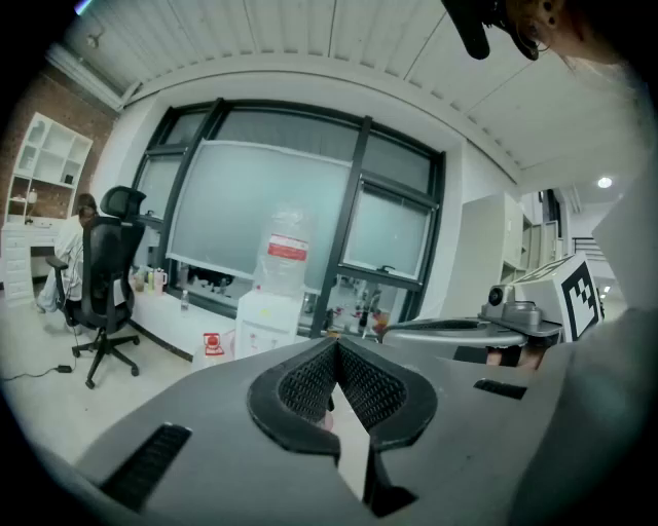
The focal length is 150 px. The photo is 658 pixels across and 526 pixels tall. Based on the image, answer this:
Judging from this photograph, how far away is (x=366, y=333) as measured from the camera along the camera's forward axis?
5.176 feet

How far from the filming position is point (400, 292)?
156.5 cm

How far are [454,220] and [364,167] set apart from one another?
927mm

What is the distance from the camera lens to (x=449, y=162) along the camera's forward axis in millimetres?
1172

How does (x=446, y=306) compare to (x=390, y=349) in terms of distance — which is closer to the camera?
(x=390, y=349)

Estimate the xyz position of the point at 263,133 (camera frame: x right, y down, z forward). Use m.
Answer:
(-0.678, -1.281, 1.212)

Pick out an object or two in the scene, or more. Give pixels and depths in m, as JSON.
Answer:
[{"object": "dispenser", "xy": [269, 321], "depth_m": 0.655}]

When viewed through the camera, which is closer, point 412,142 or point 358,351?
point 358,351

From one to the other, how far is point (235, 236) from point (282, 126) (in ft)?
3.88

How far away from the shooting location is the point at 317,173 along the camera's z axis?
124.2cm

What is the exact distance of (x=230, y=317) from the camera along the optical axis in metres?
1.19

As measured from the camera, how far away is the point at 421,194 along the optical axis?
1239 mm

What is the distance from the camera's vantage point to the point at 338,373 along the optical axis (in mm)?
96

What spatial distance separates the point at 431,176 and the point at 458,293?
48.77 inches

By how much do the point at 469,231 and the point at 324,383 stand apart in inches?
53.20

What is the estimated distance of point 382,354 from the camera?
0.08 m

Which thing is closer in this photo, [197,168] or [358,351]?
[358,351]

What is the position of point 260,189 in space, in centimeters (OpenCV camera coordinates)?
(-61.7, -62.4, 120.8)
